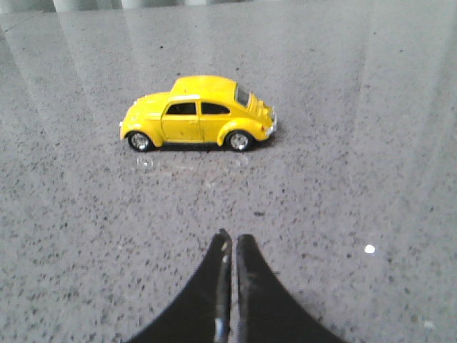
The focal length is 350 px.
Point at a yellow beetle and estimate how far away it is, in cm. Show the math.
Location: (205, 108)
Edges: (126, 113), (274, 113)
Size in pixels = 274 - 126 = 148 px
True size ≈ 10.4 cm
Distance from the camera = focal length × true size / size in pixels = 350 × 10.4 / 148 = 24.6 cm
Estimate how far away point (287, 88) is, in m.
0.315
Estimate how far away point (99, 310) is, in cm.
15.0
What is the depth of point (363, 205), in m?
0.190
